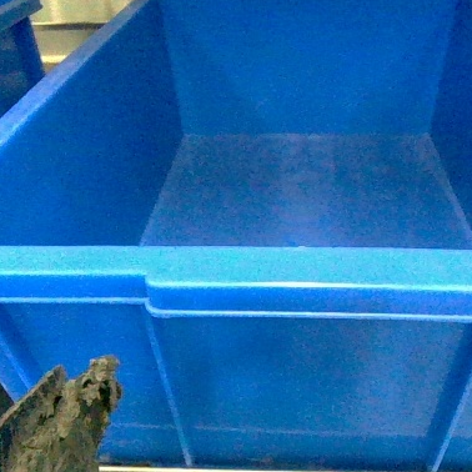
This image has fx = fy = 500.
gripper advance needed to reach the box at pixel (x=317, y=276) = 66 mm
